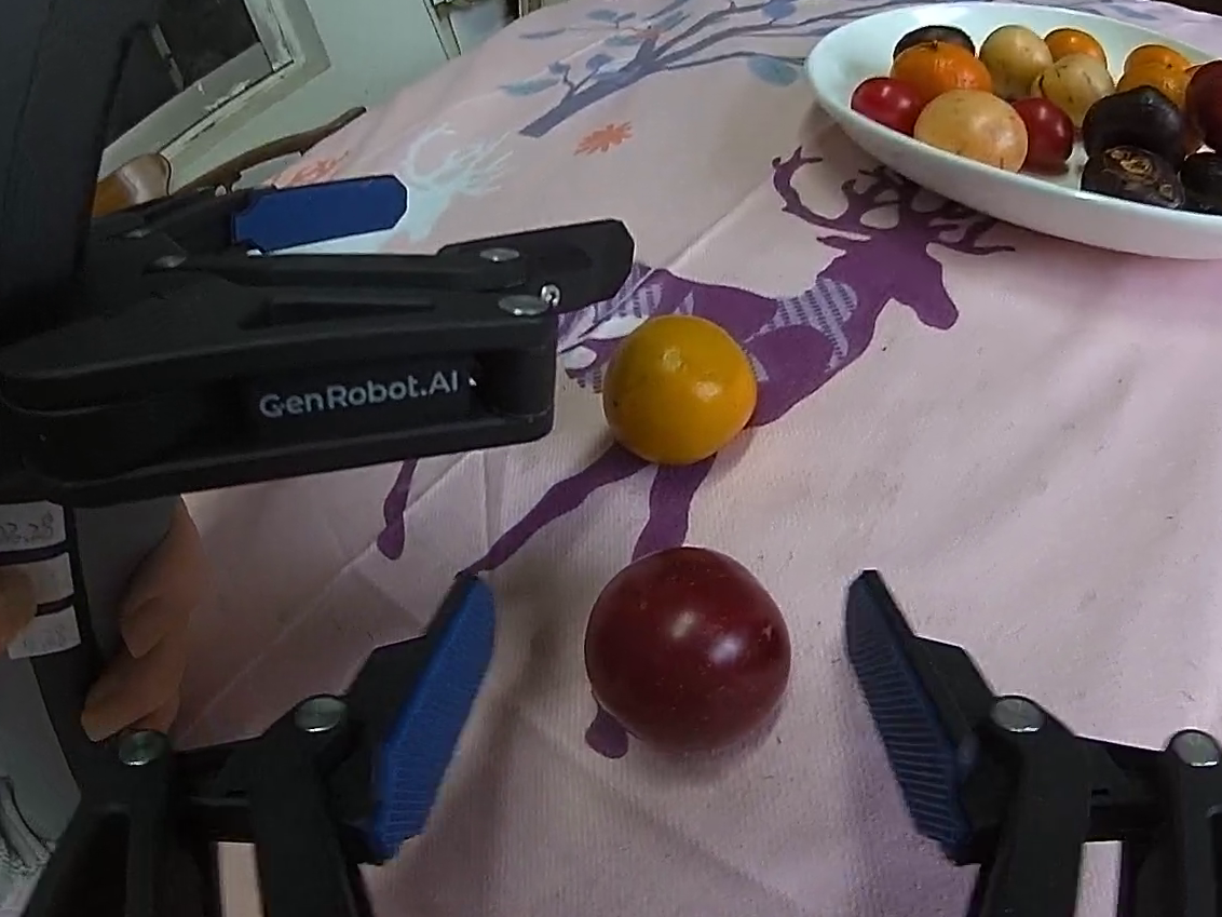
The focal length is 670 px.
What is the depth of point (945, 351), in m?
0.180
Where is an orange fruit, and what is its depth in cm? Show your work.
Pixel: (680, 388)
Endpoints: (623, 445), (731, 336)
Size in pixels = sqrt((731 - 623)**2 + (445 - 336)**2) = 153 px
Actual size ~ 3.7 cm
Depth = focal length * actual size / size in pixels = 670 * 3.7 / 153 = 16.2 cm
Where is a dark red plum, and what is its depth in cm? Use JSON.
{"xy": [688, 649], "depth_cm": 10.5}
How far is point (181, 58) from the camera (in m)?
1.069
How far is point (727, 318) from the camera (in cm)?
20.9
